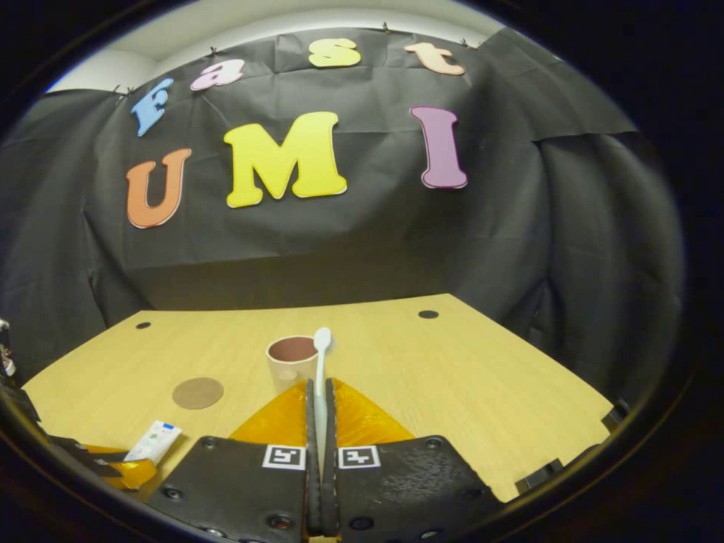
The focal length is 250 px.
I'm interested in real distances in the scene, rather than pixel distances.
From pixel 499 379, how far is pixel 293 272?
598 millimetres

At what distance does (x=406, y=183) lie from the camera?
63.3cm

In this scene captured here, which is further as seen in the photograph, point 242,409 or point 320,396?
point 242,409

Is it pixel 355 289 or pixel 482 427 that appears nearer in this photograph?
pixel 482 427

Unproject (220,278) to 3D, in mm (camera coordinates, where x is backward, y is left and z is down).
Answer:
(-622, 413, 22)

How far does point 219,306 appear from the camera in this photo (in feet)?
2.101

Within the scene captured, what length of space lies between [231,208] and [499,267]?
86.3 centimetres

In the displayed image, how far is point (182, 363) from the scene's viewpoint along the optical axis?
0.355 meters

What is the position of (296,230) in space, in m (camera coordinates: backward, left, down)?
(-0.641, 0.180, -0.131)

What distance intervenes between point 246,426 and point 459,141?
0.828m

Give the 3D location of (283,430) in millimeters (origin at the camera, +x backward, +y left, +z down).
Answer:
(-80, 31, 80)

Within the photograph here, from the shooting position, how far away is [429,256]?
0.711 meters

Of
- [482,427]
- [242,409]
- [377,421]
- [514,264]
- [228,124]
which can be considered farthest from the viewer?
[514,264]

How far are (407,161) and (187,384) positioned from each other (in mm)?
795

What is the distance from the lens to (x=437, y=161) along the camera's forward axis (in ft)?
2.008

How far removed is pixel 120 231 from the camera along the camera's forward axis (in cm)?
50.6

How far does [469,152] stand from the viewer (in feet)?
2.019

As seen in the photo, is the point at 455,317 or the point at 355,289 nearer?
the point at 455,317

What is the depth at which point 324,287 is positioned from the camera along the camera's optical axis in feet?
2.313

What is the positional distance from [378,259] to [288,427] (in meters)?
0.629

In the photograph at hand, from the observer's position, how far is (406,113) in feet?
1.910

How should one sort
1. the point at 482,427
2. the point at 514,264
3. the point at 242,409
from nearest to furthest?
the point at 482,427
the point at 242,409
the point at 514,264

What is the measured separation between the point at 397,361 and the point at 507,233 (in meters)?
0.597
